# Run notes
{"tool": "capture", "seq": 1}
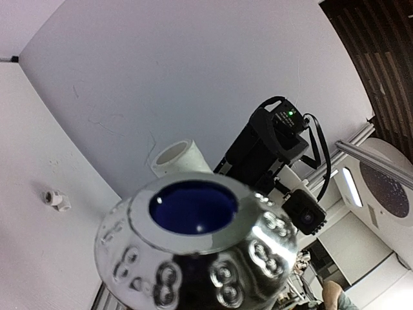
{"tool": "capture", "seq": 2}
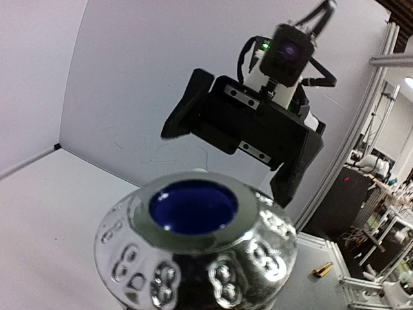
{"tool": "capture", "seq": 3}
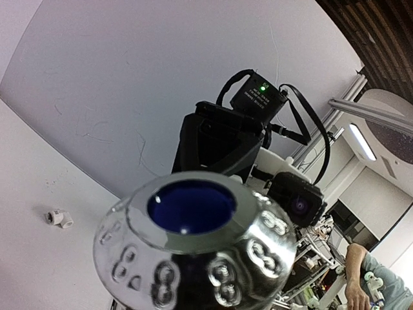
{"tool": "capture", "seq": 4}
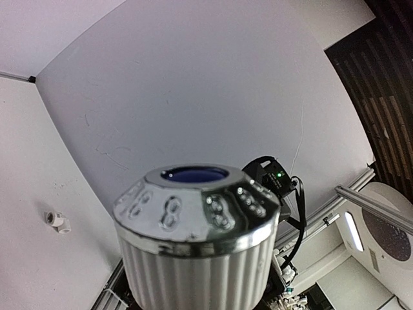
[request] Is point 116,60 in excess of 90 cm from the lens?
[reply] no
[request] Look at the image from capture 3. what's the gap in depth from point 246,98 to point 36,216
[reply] 16.8 cm
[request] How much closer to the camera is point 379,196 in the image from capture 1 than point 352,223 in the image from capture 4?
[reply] 69.4 cm
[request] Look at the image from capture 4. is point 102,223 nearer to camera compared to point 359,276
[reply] yes
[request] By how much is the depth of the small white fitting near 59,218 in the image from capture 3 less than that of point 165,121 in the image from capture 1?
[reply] 24.1 cm
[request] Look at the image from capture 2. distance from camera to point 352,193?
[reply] 121.2 cm
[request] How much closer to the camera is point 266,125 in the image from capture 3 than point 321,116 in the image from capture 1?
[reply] 42.2 cm
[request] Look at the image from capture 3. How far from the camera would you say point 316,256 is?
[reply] 232.8 cm
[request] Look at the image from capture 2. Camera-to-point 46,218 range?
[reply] 48.4 cm
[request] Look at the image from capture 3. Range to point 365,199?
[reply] 402.8 cm
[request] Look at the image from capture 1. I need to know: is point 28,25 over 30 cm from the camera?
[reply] yes
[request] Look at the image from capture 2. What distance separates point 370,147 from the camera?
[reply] 202.4 cm
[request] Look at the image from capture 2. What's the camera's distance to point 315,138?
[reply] 18.5 cm
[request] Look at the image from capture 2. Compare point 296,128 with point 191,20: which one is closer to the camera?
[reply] point 296,128
